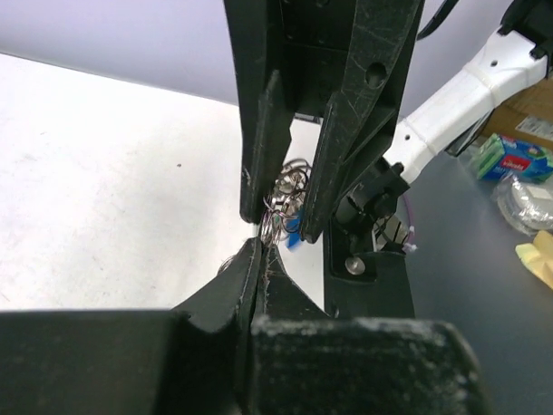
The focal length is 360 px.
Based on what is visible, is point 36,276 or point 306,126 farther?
point 306,126

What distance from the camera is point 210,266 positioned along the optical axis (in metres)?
0.474

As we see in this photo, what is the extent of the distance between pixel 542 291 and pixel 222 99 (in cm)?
68.4

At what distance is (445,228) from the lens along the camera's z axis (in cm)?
61.5

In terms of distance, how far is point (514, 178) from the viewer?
2.176ft

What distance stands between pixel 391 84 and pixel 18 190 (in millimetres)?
524

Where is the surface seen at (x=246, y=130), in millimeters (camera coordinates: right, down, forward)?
(-14, -34, 160)

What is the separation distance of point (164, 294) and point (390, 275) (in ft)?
1.044

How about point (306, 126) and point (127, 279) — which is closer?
point (127, 279)

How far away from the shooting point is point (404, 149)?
17.03 inches

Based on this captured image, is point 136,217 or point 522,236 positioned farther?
point 522,236

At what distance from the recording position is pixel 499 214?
668 millimetres

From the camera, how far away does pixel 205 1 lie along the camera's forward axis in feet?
2.007

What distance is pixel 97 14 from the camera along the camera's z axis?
2.091ft

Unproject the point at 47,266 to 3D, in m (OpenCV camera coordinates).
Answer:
(-0.277, 0.072, 0.425)

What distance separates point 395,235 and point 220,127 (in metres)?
0.359

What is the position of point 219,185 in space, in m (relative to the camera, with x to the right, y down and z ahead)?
(-0.090, -0.035, 0.565)

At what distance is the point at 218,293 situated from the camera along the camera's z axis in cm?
9.0

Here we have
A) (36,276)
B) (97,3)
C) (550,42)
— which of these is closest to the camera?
(550,42)

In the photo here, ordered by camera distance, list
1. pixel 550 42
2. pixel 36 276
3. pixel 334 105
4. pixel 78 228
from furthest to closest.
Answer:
pixel 78 228 → pixel 36 276 → pixel 550 42 → pixel 334 105

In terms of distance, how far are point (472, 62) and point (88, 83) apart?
0.623m

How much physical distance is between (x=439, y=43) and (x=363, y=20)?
64.3cm

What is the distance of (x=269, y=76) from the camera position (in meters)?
0.150
